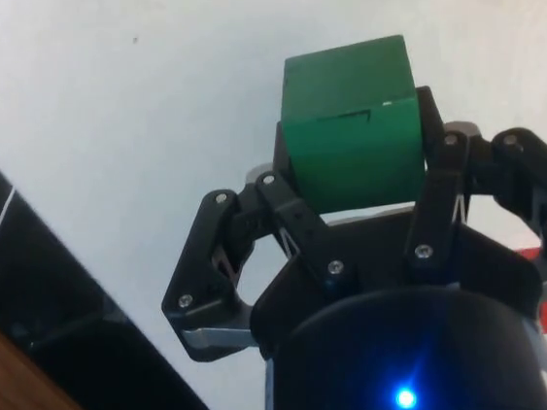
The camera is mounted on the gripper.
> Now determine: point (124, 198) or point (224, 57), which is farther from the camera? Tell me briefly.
Farther: point (124, 198)
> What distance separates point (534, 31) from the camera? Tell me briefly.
0.382 m.
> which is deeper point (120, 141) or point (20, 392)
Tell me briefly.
Point (20, 392), it's more distant.
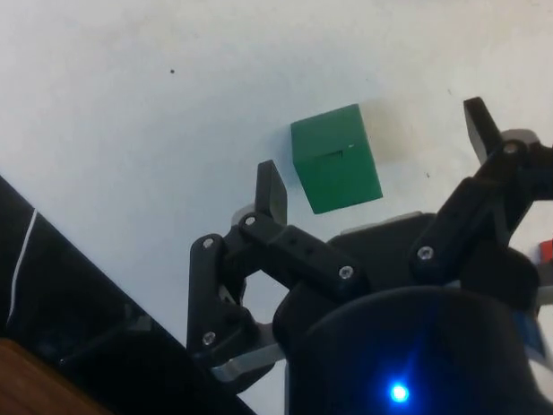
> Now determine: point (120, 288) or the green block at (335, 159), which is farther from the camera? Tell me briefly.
Farther: point (120, 288)
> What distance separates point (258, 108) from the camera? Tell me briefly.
0.386 m.
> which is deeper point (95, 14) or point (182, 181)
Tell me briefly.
Point (182, 181), it's more distant.
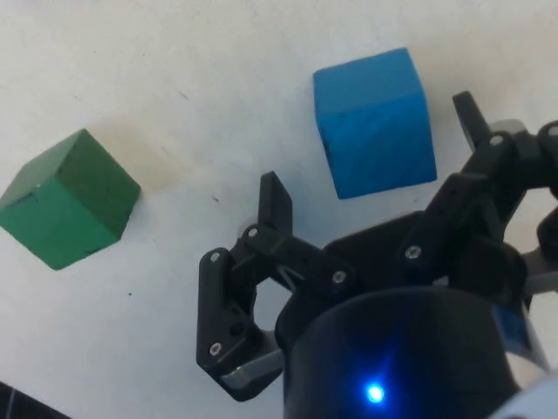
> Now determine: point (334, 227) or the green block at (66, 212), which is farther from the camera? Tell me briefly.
Farther: point (334, 227)
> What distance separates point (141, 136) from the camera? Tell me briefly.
0.305 m.
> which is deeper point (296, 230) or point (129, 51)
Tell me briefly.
Point (296, 230), it's more distant.
